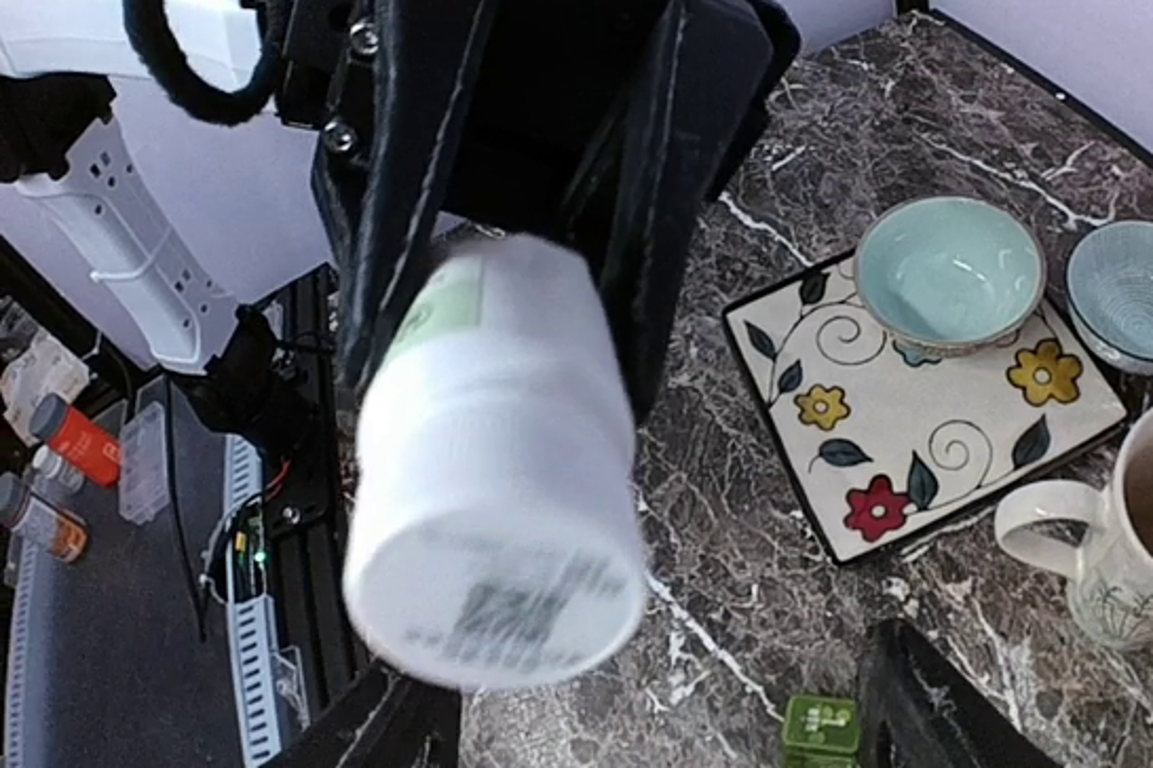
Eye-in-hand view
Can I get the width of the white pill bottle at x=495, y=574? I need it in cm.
2.5 cm

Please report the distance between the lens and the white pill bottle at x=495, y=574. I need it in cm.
5.2 cm

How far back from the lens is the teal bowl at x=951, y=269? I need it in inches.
17.5 in

